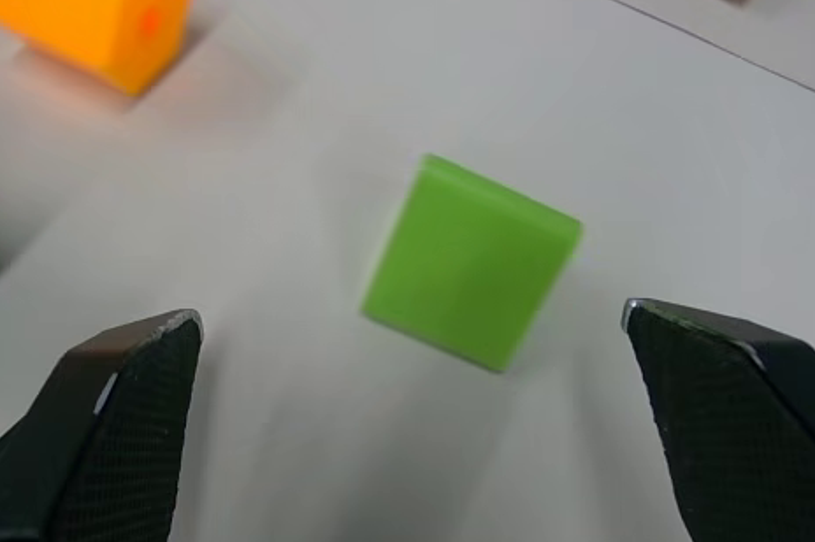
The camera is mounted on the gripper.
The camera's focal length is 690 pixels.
- Do you know how wide the light green block is (mm)? A rough figure will do.
- 27 mm
- How far away does the light green block sit from the point where this was shot (mm)? A rough figure will do.
- 111 mm
